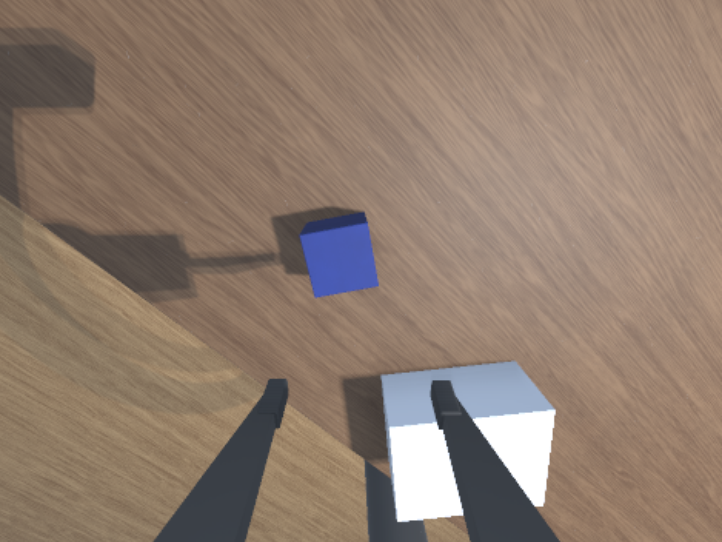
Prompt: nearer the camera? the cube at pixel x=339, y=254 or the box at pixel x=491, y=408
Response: the cube

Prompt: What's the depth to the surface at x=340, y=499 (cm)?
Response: about 161.6 cm

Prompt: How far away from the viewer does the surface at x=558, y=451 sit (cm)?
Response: about 38.8 cm

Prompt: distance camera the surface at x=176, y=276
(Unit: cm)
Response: about 30.1 cm

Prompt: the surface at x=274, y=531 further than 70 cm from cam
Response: yes

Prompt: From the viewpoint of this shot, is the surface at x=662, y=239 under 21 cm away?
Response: no

